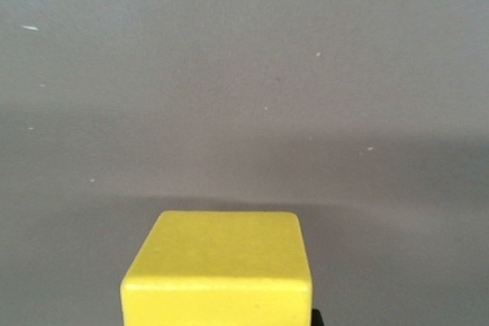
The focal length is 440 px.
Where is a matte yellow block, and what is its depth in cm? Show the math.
Position in the image: (217, 282)
Endpoints: (124, 319), (309, 319)
Apparent size = 309 − 124 = 185 px
Actual size ≈ 4.8 cm
Depth = focal length × actual size ÷ apparent size = 440 × 4.8 ÷ 185 = 11.4 cm
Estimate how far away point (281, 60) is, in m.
0.184
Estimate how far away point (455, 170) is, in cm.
19.4
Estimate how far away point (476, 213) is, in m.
0.199
